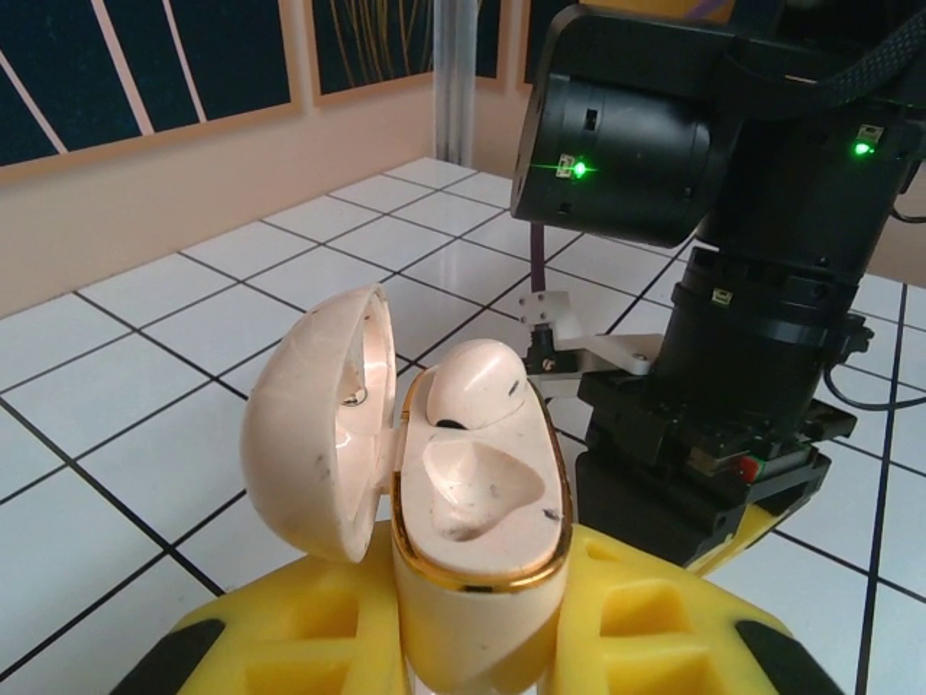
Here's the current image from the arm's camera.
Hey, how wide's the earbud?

1.5 cm.

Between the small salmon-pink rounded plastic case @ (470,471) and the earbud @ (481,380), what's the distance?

1.4 cm.

